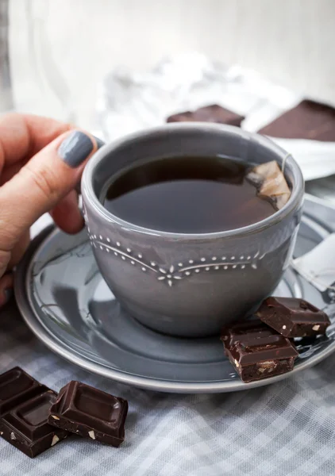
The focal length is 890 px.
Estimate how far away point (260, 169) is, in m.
0.415
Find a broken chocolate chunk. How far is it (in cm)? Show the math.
Position in the image: (90, 413)
Opposite edges: (55, 401), (124, 426)
Span in the image = √((124 − 55)² + (426 − 401)²) = 73 px
Physical span ≈ 2.9 cm
Distance from the camera = focal length × physical span / span in the image = 890 × 2.9 / 73 = 35.4 cm
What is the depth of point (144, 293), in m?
0.373
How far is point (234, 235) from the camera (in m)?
0.353
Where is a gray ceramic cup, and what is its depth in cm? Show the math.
Position in the image: (190, 259)
Opposite edges: (128, 137), (239, 318)
Span in the image = √((239 − 128)² + (318 − 137)²) = 212 px
Physical span ≈ 8.9 cm
Distance from the camera = focal length × physical span / span in the image = 890 × 8.9 / 212 = 37.4 cm
